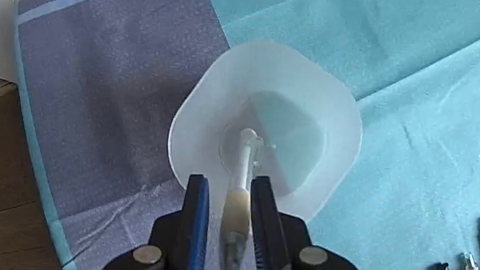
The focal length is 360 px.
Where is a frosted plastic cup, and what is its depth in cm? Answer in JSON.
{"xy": [263, 87], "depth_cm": 13.8}
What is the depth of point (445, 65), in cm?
21.5
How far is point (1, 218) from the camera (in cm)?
80.6
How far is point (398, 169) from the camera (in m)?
0.210
